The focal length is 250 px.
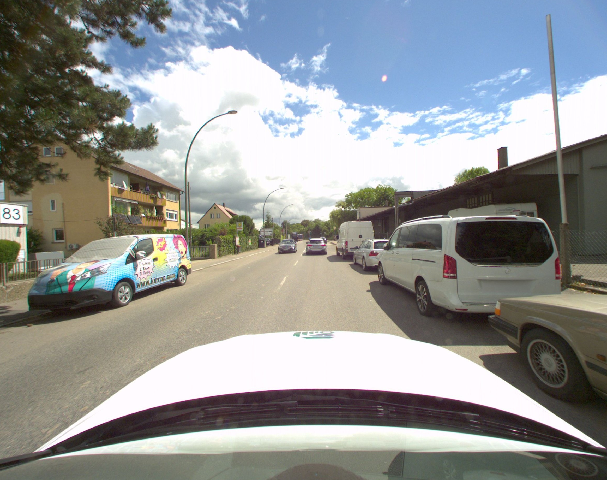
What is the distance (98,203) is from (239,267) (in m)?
20.1

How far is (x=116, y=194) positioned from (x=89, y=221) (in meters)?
3.43

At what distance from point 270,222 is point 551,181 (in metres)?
63.9

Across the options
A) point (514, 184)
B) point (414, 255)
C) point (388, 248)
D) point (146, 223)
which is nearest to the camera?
point (414, 255)

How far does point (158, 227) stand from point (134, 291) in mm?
31679

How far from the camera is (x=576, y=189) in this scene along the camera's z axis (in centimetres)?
1178

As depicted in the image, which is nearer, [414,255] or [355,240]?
[414,255]

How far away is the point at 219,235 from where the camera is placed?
25570mm

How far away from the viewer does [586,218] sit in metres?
11.5

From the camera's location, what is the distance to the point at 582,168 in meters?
11.5

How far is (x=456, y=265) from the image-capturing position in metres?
4.00

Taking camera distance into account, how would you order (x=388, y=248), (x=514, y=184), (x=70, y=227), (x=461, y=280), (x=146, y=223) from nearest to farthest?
(x=461, y=280)
(x=388, y=248)
(x=514, y=184)
(x=70, y=227)
(x=146, y=223)

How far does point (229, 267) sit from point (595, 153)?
745 inches

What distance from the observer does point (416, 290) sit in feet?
16.9

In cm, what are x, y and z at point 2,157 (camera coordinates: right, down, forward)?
(-811, -220, 703)

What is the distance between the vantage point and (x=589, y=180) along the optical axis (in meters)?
11.4

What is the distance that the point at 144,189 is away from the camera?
30.9 m

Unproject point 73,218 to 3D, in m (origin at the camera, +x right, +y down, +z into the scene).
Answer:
(-22.21, -2.05, 25.07)

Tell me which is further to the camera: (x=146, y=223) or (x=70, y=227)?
(x=146, y=223)

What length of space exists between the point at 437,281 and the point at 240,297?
462 centimetres

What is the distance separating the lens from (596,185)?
37.5ft

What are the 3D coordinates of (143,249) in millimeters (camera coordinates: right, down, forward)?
(-4635, 271, 7482)

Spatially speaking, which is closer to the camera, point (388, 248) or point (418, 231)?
point (418, 231)
